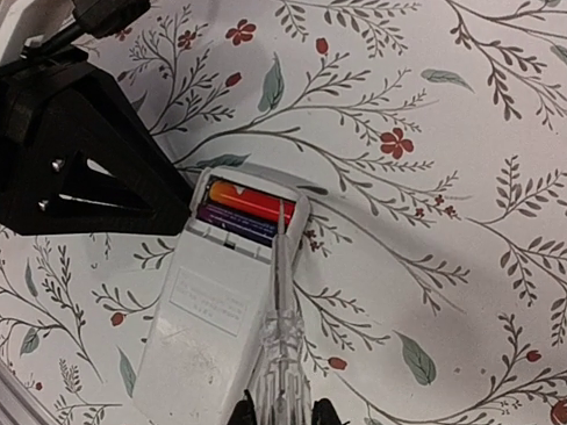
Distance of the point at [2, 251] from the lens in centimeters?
25.4 cm

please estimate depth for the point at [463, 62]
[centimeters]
16.0 cm

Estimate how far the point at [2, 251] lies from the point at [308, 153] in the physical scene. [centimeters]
24.8 cm

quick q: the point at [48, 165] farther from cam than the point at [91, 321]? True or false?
False

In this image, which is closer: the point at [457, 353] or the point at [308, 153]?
The point at [457, 353]

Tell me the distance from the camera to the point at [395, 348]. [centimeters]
15.8 cm

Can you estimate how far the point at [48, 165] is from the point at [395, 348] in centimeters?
16.1 cm

